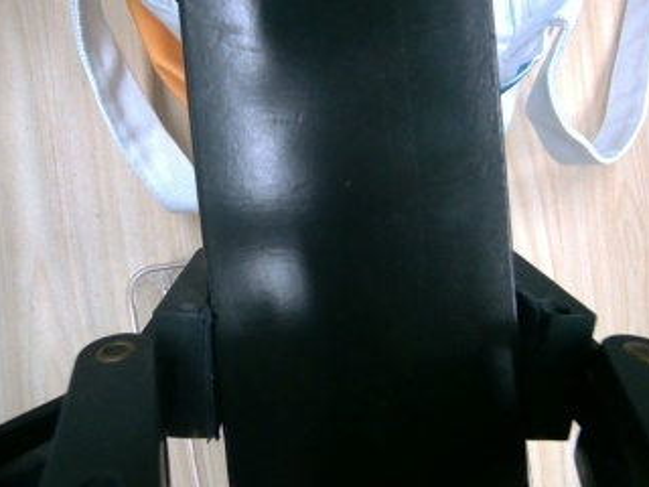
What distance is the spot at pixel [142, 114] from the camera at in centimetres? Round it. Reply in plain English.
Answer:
It's about 20 centimetres away.
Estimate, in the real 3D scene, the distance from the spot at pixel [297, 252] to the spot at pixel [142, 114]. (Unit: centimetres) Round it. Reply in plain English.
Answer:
16 centimetres
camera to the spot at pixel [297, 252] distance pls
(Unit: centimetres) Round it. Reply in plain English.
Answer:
About 7 centimetres.
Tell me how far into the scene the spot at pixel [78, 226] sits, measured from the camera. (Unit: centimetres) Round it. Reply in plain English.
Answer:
It's about 23 centimetres away.
